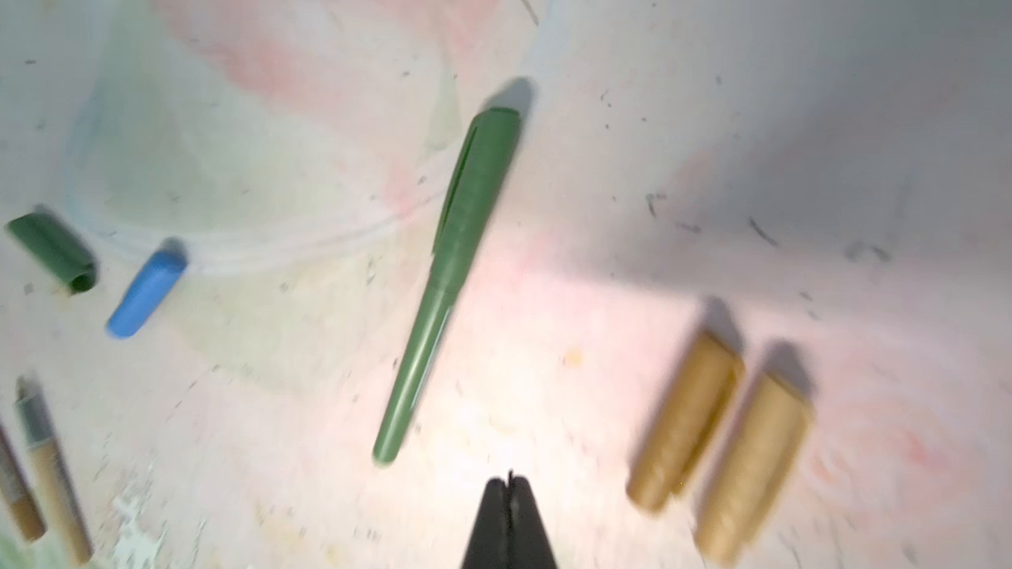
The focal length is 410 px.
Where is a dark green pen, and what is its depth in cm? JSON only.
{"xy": [494, 130], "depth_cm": 12.8}
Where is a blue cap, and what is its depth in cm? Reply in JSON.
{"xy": [154, 282], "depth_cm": 19.5}
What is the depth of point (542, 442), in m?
0.15
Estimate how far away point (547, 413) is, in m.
0.15
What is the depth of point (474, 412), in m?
0.16
